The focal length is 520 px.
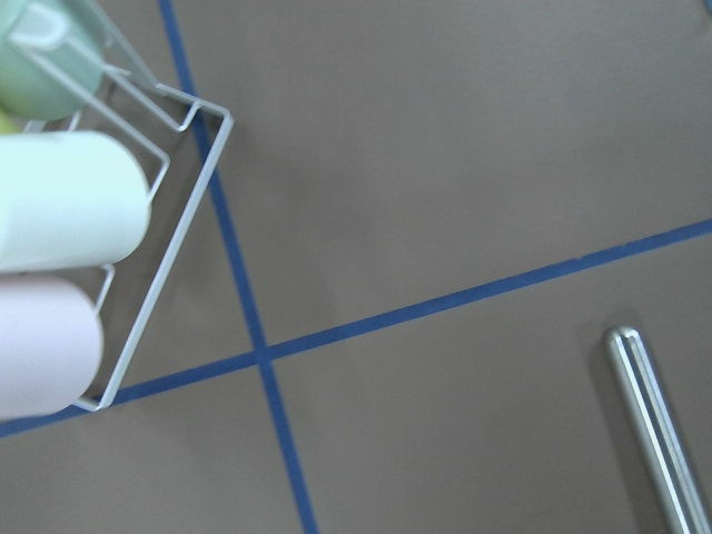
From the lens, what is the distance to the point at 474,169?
1.229 feet

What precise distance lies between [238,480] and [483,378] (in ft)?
0.585

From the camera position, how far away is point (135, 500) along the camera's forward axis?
1.128 ft

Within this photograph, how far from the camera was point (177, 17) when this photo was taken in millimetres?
390

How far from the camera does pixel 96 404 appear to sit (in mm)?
348

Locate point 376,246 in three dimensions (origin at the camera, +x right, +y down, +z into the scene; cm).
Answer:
(1.4, -1.7, 36.7)

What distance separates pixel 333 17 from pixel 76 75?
0.209 m

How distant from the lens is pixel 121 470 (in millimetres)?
346

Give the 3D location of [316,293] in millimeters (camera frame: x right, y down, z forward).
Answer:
(-28, 16, 362)

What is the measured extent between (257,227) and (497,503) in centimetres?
24.9

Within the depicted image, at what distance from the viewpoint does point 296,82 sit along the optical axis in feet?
1.258

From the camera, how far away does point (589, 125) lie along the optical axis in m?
0.379

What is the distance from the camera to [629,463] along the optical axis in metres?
0.347

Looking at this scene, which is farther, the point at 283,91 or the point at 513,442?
the point at 283,91

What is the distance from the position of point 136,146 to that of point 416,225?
0.693 feet

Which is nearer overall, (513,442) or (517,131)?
(513,442)

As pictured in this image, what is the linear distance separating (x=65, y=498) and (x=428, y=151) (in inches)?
13.59

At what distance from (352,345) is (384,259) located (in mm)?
64

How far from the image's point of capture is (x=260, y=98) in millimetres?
382

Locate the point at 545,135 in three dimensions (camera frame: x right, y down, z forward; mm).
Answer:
(138, -99, 378)
